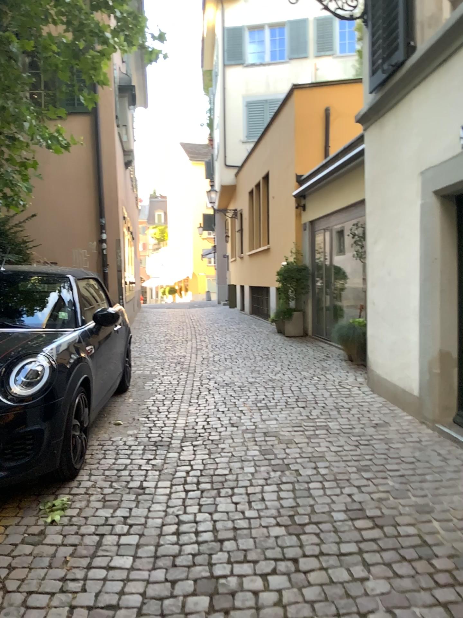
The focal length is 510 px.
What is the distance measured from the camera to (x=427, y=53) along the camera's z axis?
384cm

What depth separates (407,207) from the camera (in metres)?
4.43

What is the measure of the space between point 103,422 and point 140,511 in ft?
5.77

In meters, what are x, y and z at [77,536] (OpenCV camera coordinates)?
(-0.79, 1.20, 2.63)

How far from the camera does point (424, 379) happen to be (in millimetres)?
4156

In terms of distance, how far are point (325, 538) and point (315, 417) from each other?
6.90ft

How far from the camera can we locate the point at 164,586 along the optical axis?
2207 mm

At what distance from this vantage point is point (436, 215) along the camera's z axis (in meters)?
4.02

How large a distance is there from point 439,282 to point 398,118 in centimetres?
163

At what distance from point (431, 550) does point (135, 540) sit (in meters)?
1.43

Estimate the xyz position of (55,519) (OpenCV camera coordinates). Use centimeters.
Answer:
(-96, 119, 280)

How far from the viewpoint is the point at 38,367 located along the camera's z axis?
3.04m

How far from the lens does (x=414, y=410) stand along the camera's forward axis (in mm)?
4395

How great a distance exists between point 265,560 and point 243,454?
141 cm

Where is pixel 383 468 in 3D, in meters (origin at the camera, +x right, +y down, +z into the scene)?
(1.01, 1.10, 3.39)

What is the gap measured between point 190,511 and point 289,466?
87cm

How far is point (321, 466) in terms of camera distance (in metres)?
3.48

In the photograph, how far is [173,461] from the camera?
3678 millimetres
